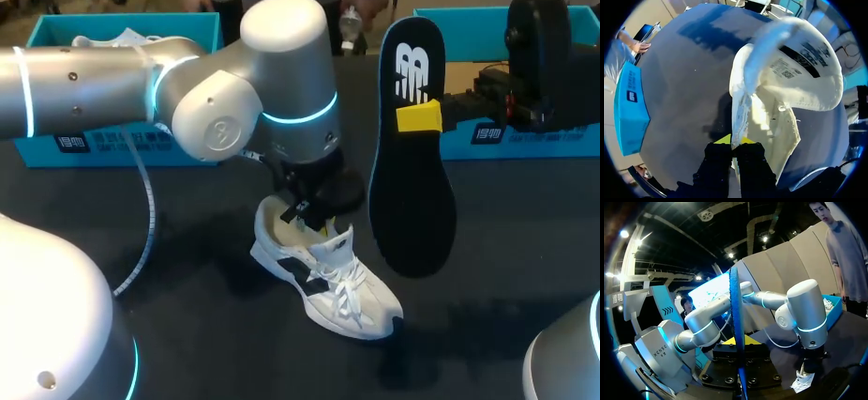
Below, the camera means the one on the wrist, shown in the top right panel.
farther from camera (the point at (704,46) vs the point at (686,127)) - The point at (704,46).
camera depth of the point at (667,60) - 0.224 metres.
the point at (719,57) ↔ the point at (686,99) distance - 0.139 metres.
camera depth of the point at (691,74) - 0.205 metres.
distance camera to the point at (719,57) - 0.209 metres.
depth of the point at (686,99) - 0.196 metres.
